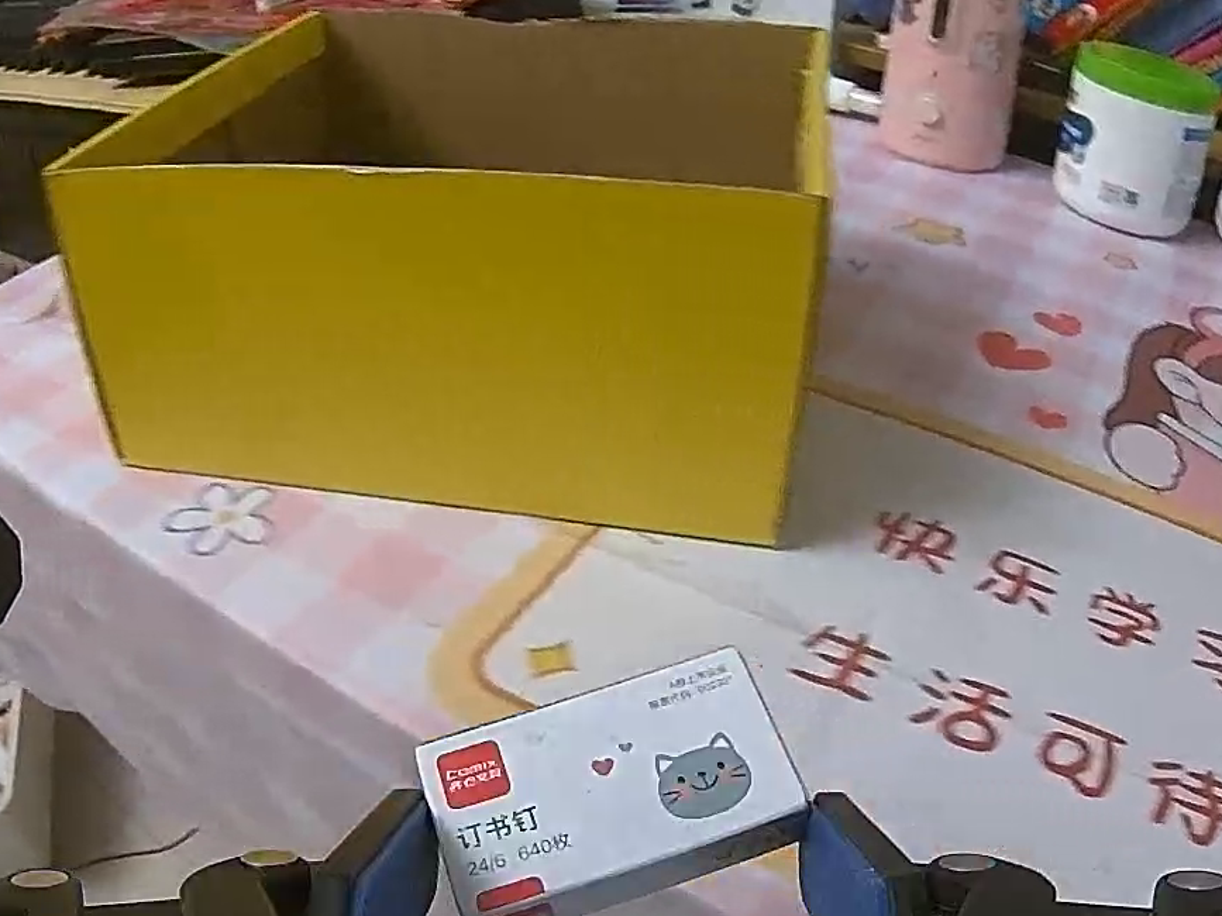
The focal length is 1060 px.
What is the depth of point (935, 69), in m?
0.573
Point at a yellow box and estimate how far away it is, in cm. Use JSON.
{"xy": [451, 331], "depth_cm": 29.9}
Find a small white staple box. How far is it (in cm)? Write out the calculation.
Pixel: (623, 789)
Endpoints: (583, 694), (646, 894)
Size in the image = sqrt((646 - 583)^2 + (894 - 694)^2) = 210 px
Real size ≈ 3.0 cm
Distance from the camera = focal length * real size / size in the image = 1060 * 3.0 / 210 = 15.1 cm
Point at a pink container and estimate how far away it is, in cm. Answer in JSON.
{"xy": [954, 38], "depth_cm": 55.5}
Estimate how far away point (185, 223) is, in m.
0.289
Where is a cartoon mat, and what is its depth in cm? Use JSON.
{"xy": [1214, 644], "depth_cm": 30.6}
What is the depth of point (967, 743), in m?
0.277
